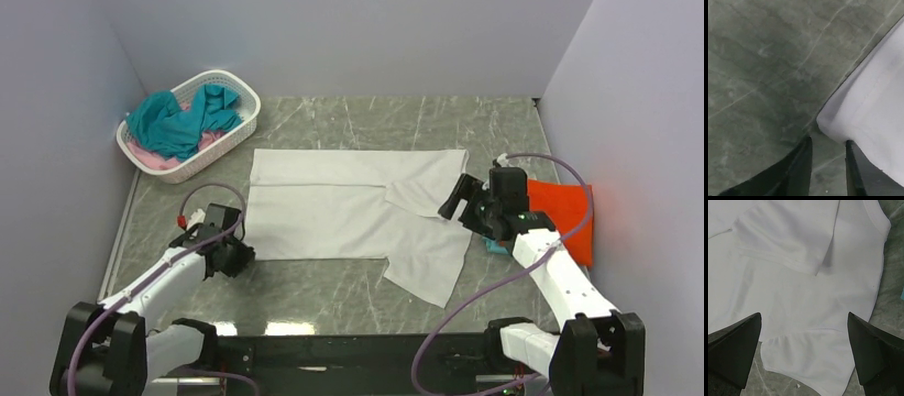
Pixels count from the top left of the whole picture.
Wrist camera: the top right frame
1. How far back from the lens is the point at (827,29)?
About 4.9 inches.
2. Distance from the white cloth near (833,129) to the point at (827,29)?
Looks like 2.3 inches.
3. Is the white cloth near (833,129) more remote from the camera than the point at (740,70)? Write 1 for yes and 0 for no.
1
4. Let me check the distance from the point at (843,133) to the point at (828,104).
Around 0.9 inches.
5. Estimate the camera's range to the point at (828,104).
Roughly 5.6 inches from the viewpoint.
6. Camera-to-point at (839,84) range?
The depth is 5.5 inches.
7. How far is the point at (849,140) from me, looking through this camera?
The camera is 5.9 inches from the point at (849,140).
